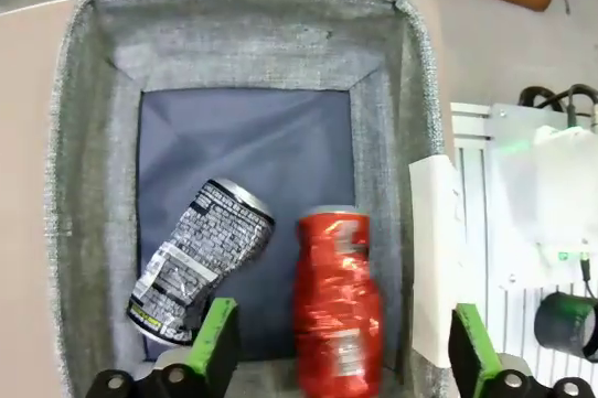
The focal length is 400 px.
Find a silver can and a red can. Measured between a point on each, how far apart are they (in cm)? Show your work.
Silver can: at (224, 229), depth ~ 24.9 cm
Red can: at (337, 299), depth ~ 24.0 cm
Difference across the image ~ 8.2 cm
Depth difference = 24.9 - 24.0 = 0.9 cm
Total distance = sqrt(difference across the image**2 + depth difference**2) = sqrt(8.2**2 + 0.9**2) = 8.2 cm
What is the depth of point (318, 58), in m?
0.287
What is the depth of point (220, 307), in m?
0.133
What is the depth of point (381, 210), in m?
0.293
